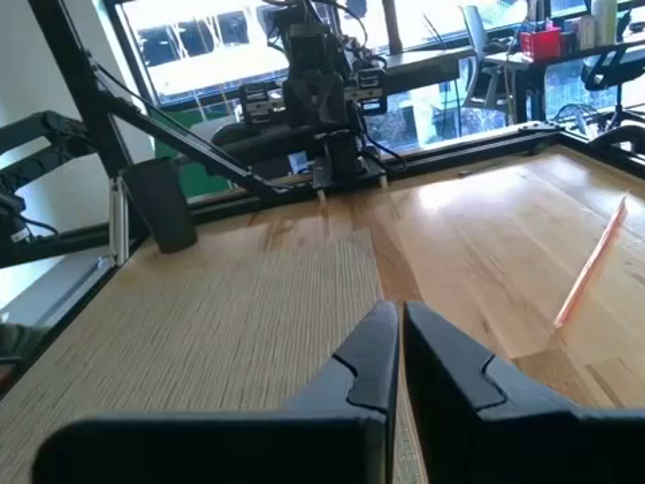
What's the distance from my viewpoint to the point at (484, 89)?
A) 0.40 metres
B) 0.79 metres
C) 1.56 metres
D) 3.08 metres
D)
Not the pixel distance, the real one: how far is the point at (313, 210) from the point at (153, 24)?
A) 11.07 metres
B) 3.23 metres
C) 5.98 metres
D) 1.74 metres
B)
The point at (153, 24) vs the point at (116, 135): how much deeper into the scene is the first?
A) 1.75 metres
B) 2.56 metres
B)
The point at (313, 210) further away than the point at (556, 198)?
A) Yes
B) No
A)
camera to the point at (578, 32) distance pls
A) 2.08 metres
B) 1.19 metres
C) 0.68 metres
A)
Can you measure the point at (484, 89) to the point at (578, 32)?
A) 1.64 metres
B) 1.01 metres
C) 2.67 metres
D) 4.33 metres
B)
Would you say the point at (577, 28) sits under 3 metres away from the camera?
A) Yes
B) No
A)
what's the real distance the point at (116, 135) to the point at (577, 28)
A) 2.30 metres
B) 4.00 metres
A)
